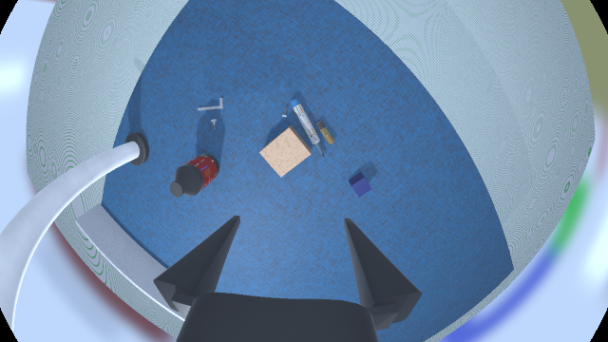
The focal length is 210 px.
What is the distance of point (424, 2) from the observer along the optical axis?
3.161ft

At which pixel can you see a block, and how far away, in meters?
(360, 184), 0.421 meters

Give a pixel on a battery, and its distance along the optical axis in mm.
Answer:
(325,132), 407 mm

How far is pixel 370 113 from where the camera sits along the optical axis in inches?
15.98

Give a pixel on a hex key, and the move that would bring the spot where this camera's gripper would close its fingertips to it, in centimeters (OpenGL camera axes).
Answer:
(213, 107), offset (-18.4, 17.6, -23.5)

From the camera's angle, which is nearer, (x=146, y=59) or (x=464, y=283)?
(x=464, y=283)

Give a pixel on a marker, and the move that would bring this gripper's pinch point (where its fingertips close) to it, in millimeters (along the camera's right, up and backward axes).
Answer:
(307, 124), offset (17, 131, -234)

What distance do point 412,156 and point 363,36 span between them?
0.938 ft

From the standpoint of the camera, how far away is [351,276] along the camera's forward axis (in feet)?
1.814

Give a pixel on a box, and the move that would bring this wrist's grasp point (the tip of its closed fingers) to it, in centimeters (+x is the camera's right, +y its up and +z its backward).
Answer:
(286, 151), offset (-2.3, 7.8, -22.6)

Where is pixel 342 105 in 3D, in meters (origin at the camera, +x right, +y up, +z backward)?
(0.078, 0.132, -0.403)

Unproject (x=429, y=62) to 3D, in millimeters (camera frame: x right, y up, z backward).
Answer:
(875, 756, -1119)

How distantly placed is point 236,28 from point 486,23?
203.5 centimetres

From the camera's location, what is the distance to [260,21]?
1.137ft

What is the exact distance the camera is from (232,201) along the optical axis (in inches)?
18.84

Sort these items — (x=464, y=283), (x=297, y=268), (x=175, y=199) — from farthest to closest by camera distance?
(x=464, y=283) > (x=297, y=268) > (x=175, y=199)

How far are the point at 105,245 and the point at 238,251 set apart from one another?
0.495 meters

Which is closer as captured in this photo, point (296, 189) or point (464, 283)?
point (296, 189)

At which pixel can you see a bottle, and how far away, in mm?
[195, 176], 352 mm

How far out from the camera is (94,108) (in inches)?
48.51

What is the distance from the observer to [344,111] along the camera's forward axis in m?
0.407

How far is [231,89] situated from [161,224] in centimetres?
45.5

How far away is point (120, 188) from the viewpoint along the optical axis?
0.482m
